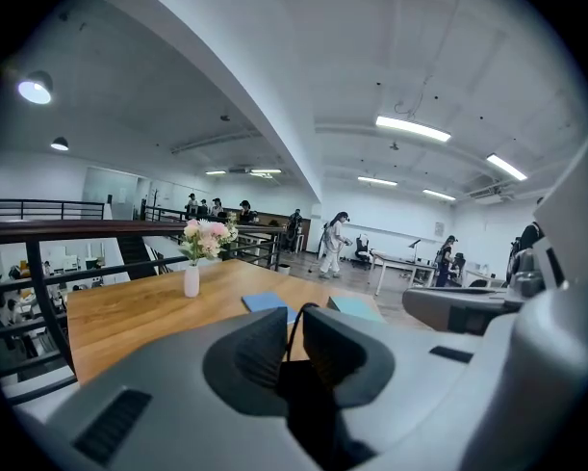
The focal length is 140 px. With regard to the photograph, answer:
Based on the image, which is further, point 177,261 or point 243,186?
point 243,186

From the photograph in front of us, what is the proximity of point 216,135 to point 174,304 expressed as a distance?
169.75 inches

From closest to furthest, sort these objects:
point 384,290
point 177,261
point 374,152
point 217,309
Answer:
point 217,309, point 177,261, point 384,290, point 374,152

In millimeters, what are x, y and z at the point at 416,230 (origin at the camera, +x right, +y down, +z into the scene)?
(4335, -193, 4257)

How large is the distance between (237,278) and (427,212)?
6251 millimetres

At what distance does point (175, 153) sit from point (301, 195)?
471.9 cm

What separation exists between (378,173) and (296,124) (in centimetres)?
331.6

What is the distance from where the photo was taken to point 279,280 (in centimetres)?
77.9

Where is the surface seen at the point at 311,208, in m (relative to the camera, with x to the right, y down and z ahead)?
(0.621, -0.970, 5.125)

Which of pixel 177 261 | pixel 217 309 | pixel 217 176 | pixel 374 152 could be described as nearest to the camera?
pixel 217 309

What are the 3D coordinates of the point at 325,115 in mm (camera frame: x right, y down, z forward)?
(622, -2375, 2355)

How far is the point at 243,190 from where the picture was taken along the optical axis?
17.297 ft

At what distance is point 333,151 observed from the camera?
3.57 meters

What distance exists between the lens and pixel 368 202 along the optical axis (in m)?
4.70

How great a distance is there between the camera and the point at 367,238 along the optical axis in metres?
4.58

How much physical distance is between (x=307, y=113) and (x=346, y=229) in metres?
3.76

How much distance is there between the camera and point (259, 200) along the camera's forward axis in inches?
208.71

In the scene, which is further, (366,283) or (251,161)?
(251,161)

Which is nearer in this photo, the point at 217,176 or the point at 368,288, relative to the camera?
the point at 368,288

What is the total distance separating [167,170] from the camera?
3820 millimetres

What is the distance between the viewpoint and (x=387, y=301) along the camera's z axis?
2128 mm

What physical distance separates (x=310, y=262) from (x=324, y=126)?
11.103 ft

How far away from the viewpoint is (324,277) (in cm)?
300.9
